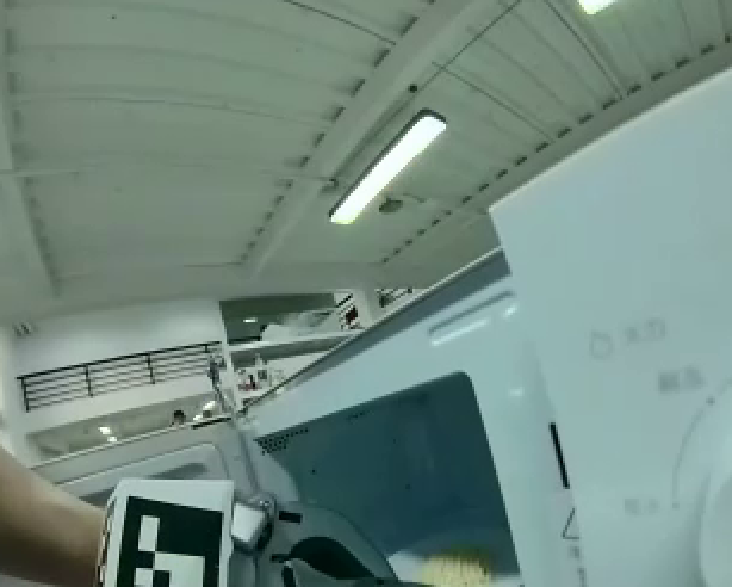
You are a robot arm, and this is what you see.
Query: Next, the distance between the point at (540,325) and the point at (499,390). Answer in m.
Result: Roughly 0.051 m.
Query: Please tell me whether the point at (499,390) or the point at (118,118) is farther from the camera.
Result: The point at (118,118).
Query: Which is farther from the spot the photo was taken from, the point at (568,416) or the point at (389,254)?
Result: The point at (389,254).
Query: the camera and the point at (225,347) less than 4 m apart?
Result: Yes.
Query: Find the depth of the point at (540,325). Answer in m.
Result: Roughly 0.071 m.
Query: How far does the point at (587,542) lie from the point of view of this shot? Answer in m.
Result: Roughly 0.058 m.
